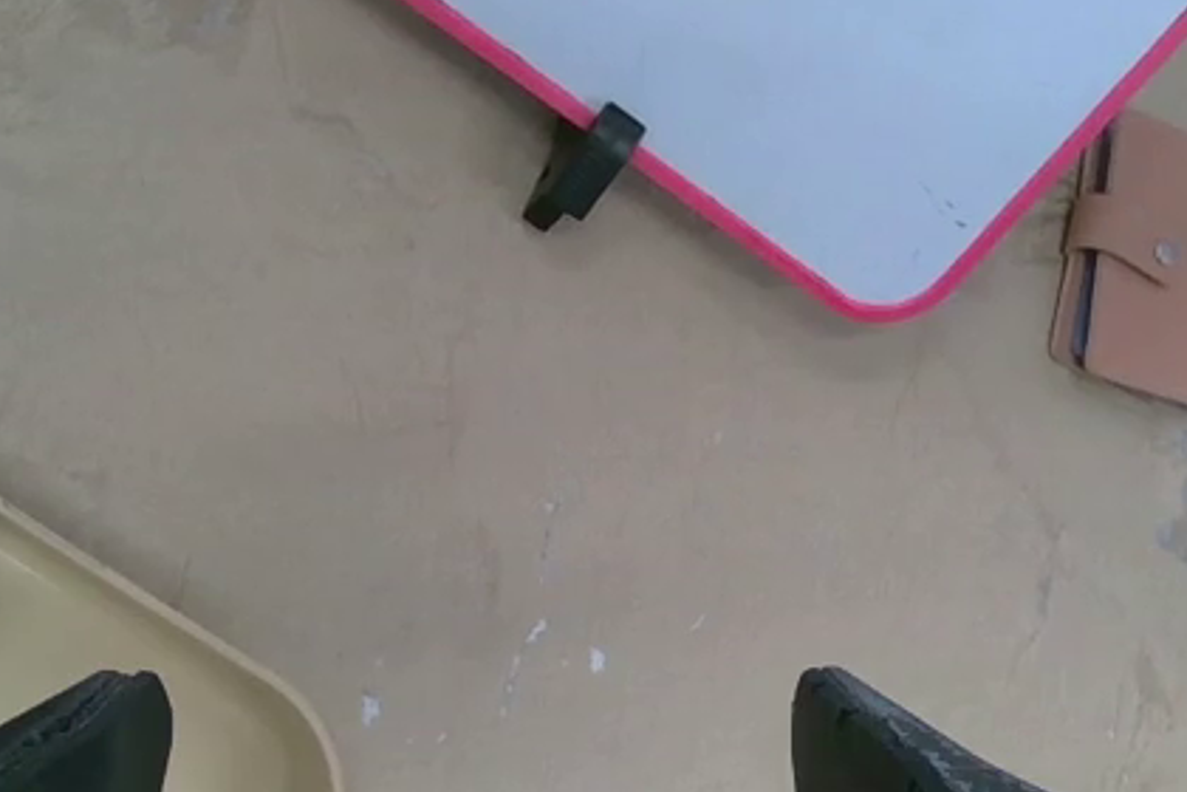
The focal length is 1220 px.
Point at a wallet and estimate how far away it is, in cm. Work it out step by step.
Pixel: (1157, 219)
Edges: (1132, 389), (1171, 126)
Apparent size = √((1171 − 1132)² + (389 − 126)²) = 266 px
Physical size ≈ 10.4 cm
Distance = focal length × physical size / apparent size = 1220 × 10.4 / 266 = 47.7 cm
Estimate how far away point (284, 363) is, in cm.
32.5
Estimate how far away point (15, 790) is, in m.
0.104
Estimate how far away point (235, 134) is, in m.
0.323
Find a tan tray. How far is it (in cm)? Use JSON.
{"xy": [24, 620], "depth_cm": 29.3}
